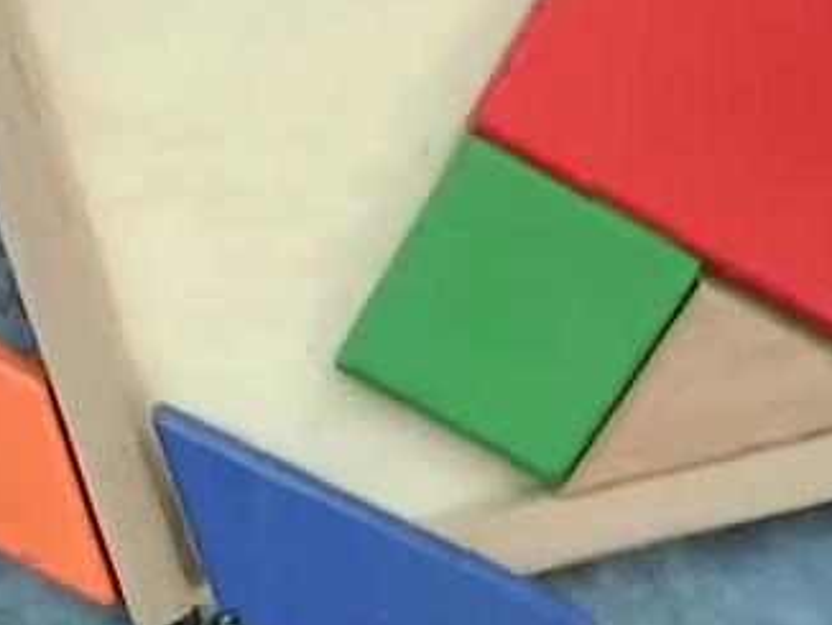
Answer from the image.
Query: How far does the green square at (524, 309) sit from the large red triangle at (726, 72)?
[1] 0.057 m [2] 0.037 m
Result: 2
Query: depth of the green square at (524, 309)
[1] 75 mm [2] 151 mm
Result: 2
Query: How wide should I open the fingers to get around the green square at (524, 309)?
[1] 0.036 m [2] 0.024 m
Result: 1
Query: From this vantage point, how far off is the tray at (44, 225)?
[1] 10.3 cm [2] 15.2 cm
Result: 2
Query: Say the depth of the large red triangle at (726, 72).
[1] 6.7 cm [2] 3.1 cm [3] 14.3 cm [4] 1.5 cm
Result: 3
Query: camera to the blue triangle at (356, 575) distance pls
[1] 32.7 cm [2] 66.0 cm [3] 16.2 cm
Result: 3
